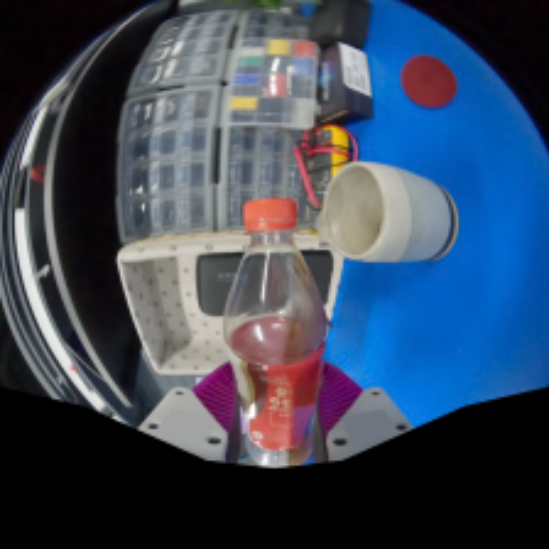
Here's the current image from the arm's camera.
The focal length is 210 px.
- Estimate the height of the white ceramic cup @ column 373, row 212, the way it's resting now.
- 11 cm
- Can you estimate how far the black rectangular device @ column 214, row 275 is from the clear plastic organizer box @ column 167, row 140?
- 24 cm
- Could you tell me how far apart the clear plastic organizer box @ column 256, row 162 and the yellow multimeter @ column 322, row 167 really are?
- 11 cm
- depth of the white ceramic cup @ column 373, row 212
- 17 cm
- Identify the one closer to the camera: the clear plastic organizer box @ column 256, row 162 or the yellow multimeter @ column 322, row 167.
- the yellow multimeter
